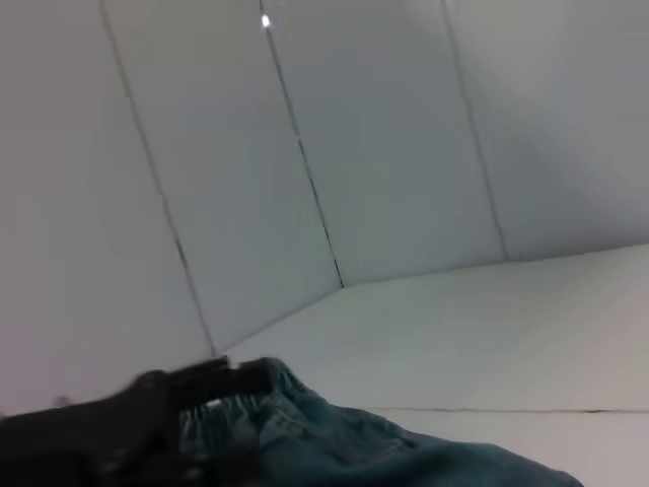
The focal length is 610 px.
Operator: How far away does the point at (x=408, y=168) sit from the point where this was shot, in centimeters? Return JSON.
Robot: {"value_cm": 118.9}
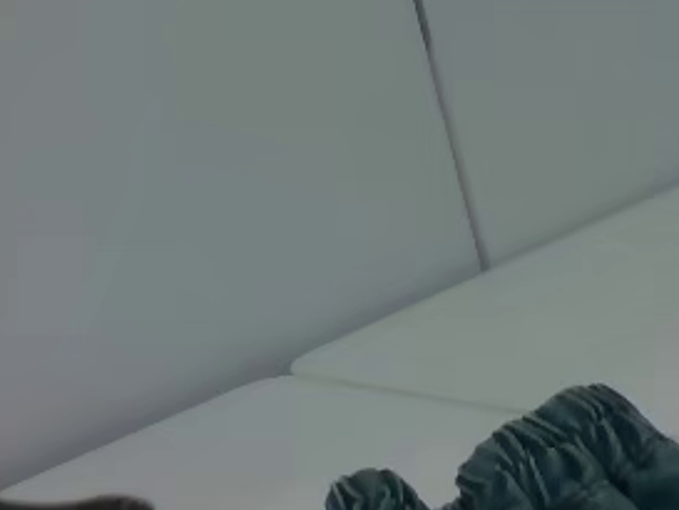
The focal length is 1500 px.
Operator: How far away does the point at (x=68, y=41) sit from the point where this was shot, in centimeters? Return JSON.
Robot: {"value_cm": 92.9}
